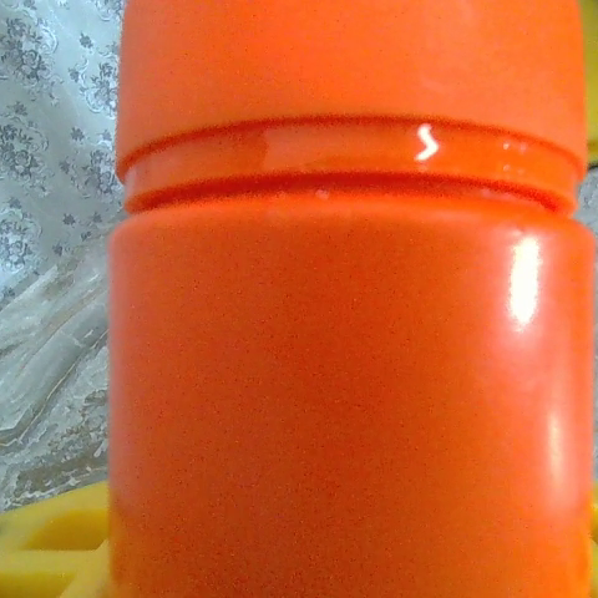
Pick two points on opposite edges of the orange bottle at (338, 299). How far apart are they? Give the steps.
Real span: about 5.4 cm
Opposite edges: (111, 299), (592, 299)
Apparent span = 592 - 111 = 481 px
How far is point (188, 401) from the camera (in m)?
0.049
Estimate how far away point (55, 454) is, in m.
0.349
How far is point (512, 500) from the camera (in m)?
0.048
